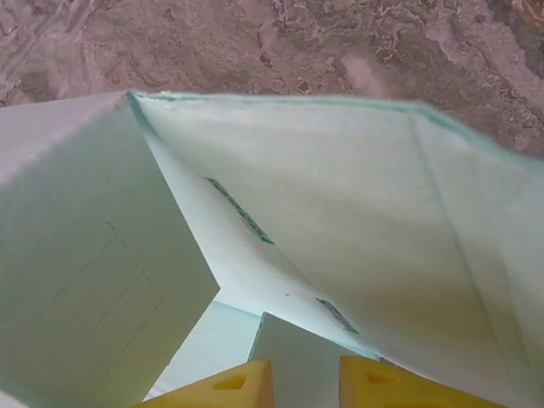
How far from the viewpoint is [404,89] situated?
203 millimetres

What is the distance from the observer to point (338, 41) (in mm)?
227

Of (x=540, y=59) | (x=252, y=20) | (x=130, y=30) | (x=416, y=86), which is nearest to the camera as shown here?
(x=540, y=59)

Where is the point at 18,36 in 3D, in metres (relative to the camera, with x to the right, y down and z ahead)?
(-0.235, -0.155, 0.419)

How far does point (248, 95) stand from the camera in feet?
0.836

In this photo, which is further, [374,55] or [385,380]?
[374,55]

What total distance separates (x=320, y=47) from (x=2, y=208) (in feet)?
0.655

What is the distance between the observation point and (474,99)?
184 mm

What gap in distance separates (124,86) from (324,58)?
6.32 inches

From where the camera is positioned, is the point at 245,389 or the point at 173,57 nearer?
the point at 245,389

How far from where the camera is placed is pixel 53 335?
0.236ft

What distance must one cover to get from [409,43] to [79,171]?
0.179 metres

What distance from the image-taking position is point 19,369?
0.223ft

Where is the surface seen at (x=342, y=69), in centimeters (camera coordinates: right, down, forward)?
(3.6, -6.9, 22.3)

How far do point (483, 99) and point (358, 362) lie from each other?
14.5cm

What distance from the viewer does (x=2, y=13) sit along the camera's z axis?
1.452 feet

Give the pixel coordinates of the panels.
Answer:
(333, 204)

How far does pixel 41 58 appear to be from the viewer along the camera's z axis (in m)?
0.389
